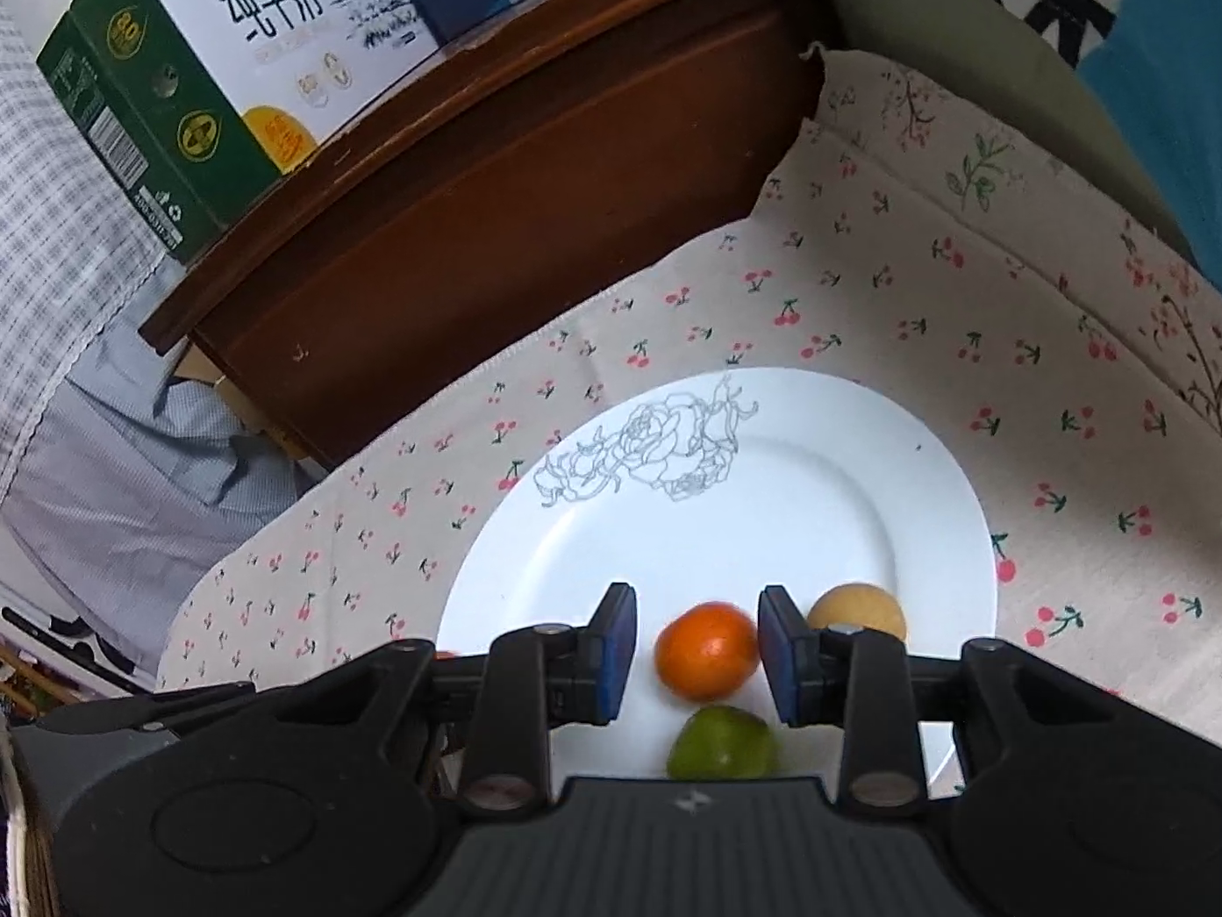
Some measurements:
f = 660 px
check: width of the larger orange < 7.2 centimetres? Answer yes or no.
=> yes
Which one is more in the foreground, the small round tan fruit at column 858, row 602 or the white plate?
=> small round tan fruit
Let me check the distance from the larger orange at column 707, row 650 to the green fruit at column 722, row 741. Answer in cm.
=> 2.7
